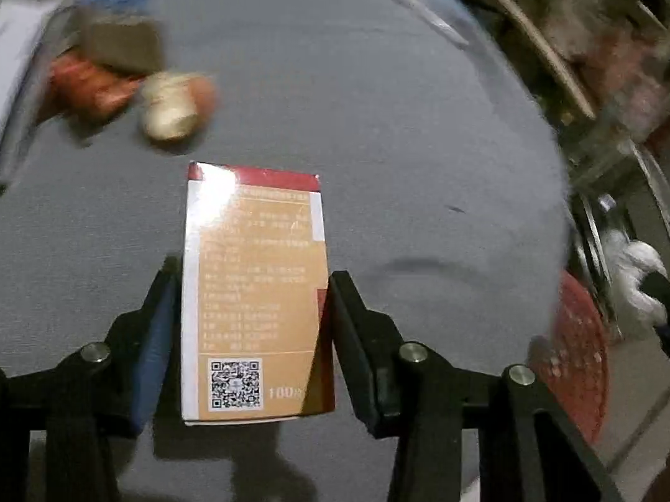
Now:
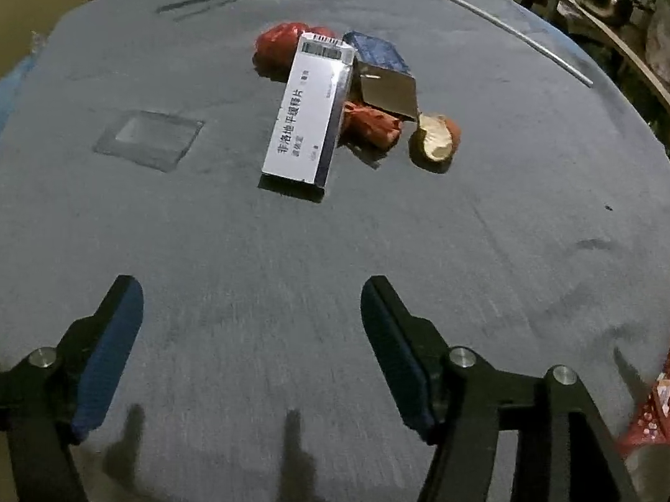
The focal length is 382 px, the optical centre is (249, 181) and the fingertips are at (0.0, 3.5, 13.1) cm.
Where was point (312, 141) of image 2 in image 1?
out of view
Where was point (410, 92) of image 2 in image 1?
[152, 43]
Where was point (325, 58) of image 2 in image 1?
[31, 5]
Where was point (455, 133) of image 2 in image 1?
[206, 100]
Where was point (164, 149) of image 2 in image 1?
out of view
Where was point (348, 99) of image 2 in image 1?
[63, 56]
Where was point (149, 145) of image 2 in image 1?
out of view
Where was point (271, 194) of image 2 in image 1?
out of view
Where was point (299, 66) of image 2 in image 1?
[0, 17]
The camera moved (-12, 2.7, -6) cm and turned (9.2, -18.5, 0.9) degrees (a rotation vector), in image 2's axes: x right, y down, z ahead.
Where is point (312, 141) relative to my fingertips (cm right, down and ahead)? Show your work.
Match in image 1: out of view, so can't triangulate
Depth ~ 26.4 cm
Right of the camera = (x - centre x) * depth / focal length = (312 - 249) * 26.4 / 382 = 4.4 cm
Down from the camera = (y - centre y) * depth / focal length = (141 - 181) * 26.4 / 382 = -2.8 cm
Offset = (right, down, depth) - fingertips = (4.4, -2.8, 26.4) - (0.0, 3.5, 13.1) = (4.4, -6.3, 13.3) cm
Between the fingers? no
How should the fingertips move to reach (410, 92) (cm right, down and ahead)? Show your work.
Match in image 1: (152, 43)
Lens distortion: too large to triangulate
Depth ~ 29.6 cm
Right of the camera ~ 13.6 cm
Down from the camera ~ -7.5 cm
Offset = (right, down, depth) - fingertips = (13.6, -7.5, 29.6) - (0.0, 3.5, 13.1) = (13.6, -11.0, 16.5) cm
Between the fingers? no
